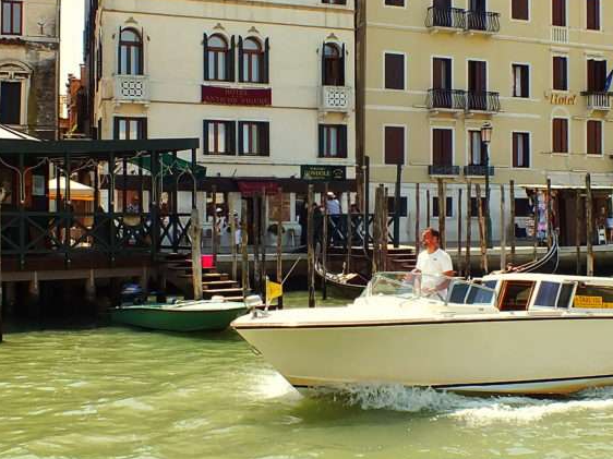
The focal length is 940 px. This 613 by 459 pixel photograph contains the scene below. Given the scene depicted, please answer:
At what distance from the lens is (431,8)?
33.4 meters

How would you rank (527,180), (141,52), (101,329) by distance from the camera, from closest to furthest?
(101,329) → (141,52) → (527,180)

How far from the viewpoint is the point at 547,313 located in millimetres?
10604

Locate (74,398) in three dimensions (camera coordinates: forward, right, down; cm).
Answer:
(1127, -271, 197)

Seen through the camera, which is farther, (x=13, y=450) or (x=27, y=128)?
(x=27, y=128)

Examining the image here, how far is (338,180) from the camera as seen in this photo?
27.4 m

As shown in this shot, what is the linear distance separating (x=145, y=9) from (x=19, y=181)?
10.9m

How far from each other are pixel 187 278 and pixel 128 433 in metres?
8.98

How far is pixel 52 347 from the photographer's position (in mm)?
15316

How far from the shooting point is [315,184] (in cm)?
2626

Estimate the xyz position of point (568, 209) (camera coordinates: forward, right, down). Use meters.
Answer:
(32.31, 9.08, -0.68)

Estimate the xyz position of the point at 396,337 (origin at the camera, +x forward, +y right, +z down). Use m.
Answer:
(10.22, 0.97, 1.16)

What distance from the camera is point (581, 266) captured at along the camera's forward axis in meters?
28.6

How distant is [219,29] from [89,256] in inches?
531

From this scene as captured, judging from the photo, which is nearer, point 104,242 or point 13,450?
point 13,450

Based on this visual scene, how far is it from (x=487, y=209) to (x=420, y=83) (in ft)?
26.7

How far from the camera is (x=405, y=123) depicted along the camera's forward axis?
33431 millimetres

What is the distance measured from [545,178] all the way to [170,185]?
16.3 m

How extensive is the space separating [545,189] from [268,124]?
929cm

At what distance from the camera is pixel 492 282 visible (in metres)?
10.8

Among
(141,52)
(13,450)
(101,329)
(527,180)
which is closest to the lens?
(13,450)

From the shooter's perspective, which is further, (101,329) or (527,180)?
(527,180)

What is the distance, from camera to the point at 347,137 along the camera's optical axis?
3182 centimetres
